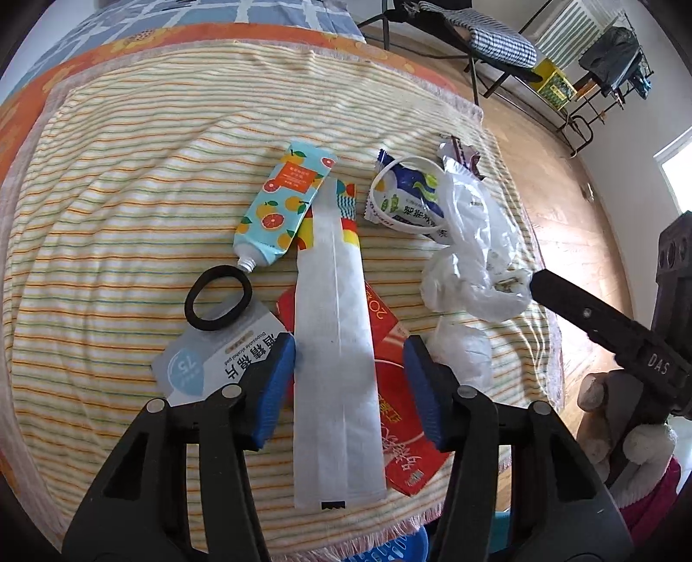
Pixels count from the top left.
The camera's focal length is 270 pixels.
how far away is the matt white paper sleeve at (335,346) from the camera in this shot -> Around 115 millimetres
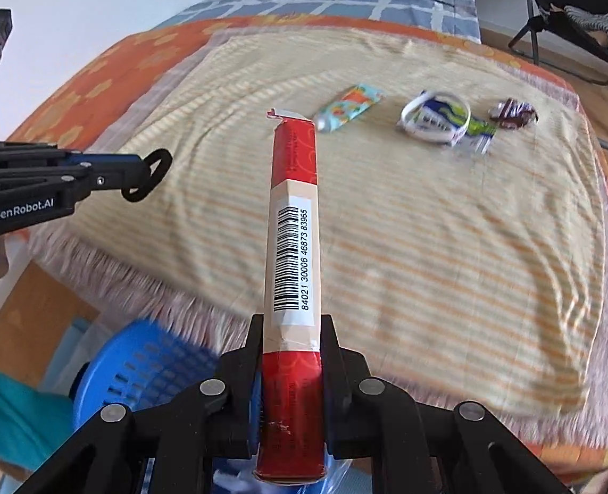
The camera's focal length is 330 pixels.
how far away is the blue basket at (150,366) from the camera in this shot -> Around 330 millimetres
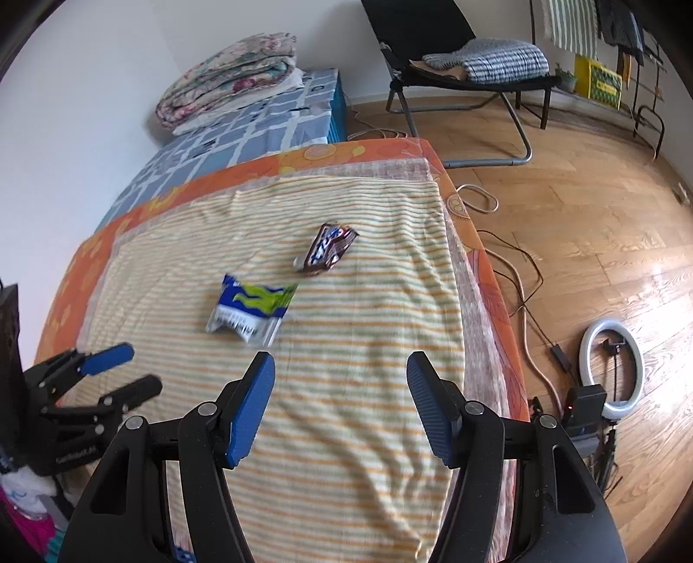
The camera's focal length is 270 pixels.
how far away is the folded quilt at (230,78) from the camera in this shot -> Around 843 millimetres
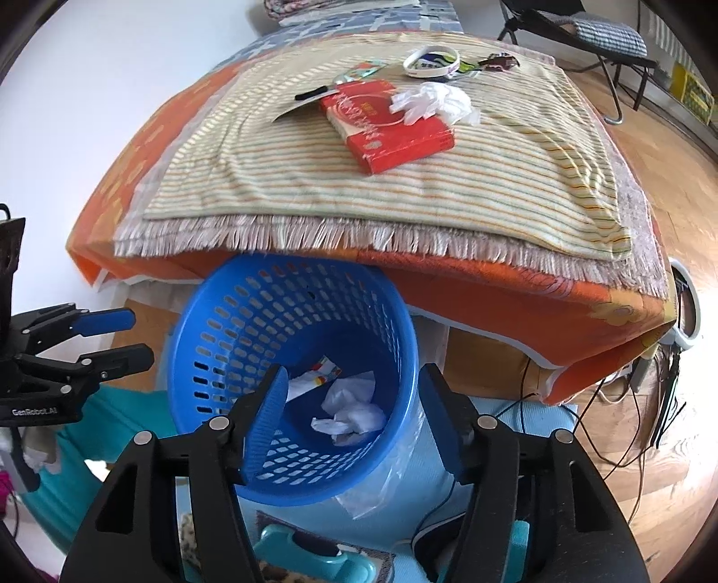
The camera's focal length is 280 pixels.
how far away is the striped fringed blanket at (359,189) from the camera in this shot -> Around 196 millimetres
